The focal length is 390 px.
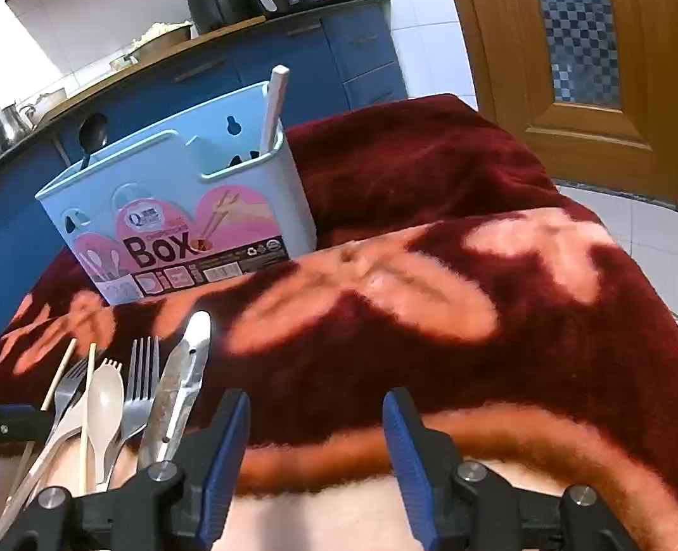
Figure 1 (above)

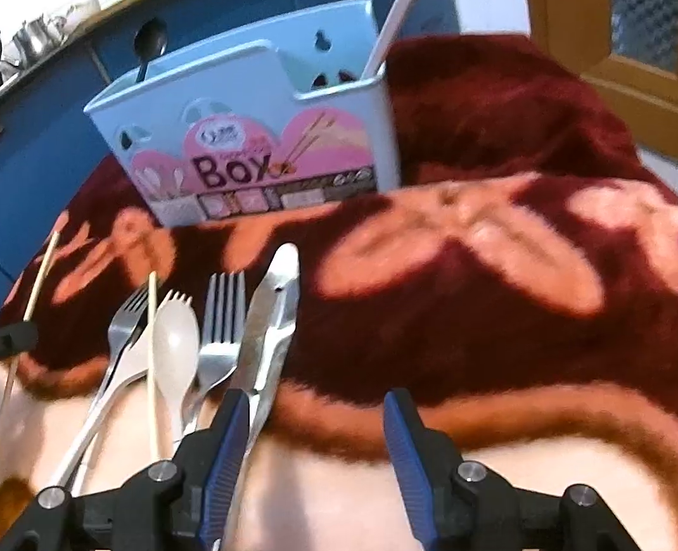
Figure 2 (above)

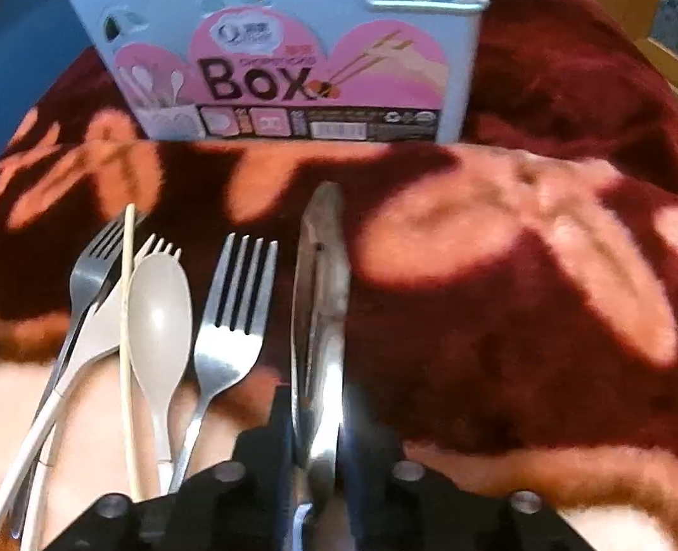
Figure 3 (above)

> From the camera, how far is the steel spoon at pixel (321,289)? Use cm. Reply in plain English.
About 11.8 centimeters from the camera.
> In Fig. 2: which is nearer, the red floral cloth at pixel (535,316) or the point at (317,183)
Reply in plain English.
Pretty sure it's the red floral cloth at pixel (535,316).
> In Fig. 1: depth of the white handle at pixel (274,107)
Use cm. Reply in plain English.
19.0 centimeters from the camera.
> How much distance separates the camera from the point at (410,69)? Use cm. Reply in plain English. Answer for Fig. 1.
Depth: 137.4 centimeters.
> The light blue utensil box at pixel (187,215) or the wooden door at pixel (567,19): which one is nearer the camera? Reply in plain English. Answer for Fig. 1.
The nearer one is the light blue utensil box.
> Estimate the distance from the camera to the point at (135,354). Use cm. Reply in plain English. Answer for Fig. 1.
I'd say 19.0 centimeters.
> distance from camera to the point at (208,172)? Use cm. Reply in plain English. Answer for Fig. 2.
I'd say 23.0 centimeters.
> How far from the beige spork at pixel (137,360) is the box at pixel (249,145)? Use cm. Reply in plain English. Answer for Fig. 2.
About 13.6 centimeters apart.
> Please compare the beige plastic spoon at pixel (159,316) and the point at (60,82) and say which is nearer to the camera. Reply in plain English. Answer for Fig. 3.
The beige plastic spoon at pixel (159,316) is the nearer one.
